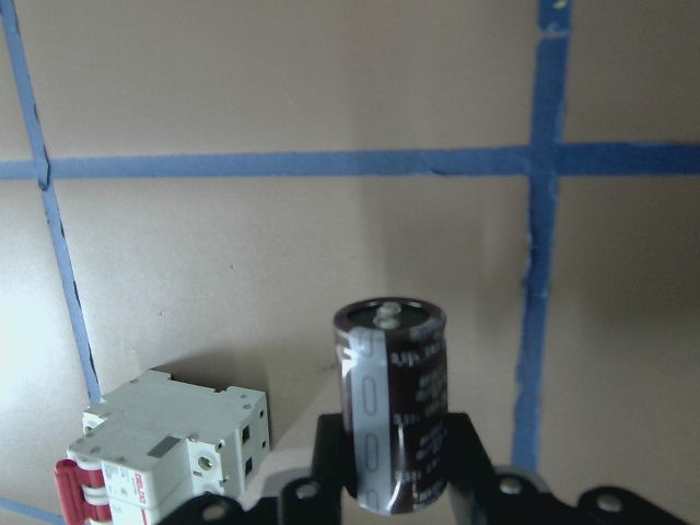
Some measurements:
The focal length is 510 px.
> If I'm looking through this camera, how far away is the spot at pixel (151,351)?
Roughly 266 mm from the viewpoint.
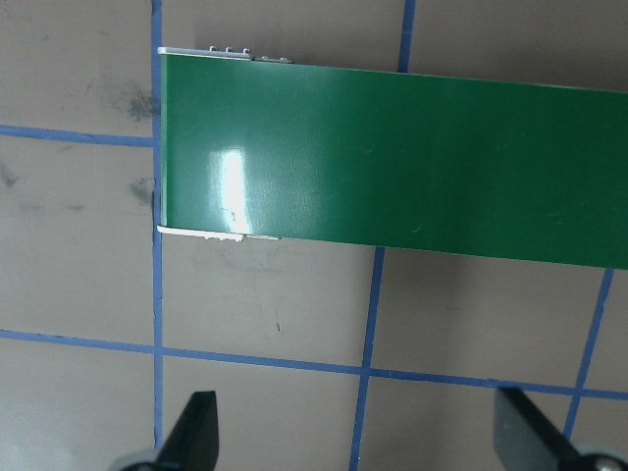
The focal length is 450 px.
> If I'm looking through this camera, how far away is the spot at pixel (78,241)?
Roughly 501 mm from the viewpoint.
